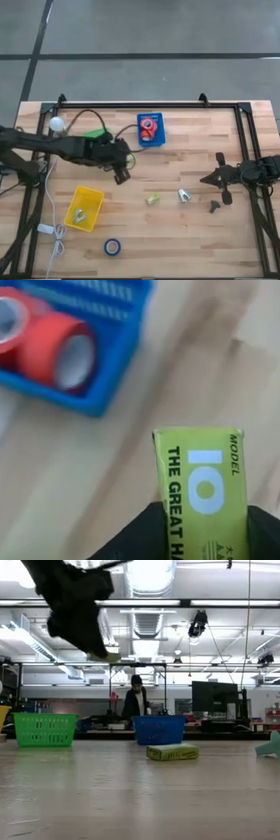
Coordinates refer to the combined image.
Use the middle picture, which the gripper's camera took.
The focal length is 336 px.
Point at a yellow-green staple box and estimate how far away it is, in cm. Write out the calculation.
Pixel: (201, 514)
Endpoints: (167, 515), (247, 511)
Apparent size = sqrt((247 - 167)**2 + (515 - 511)**2) = 80 px
Real size ~ 2.4 cm
Distance = focal length * real size / apparent size = 336 * 2.4 / 80 = 10.1 cm
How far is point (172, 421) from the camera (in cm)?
28.2
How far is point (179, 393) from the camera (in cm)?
28.9
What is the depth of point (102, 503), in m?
0.26
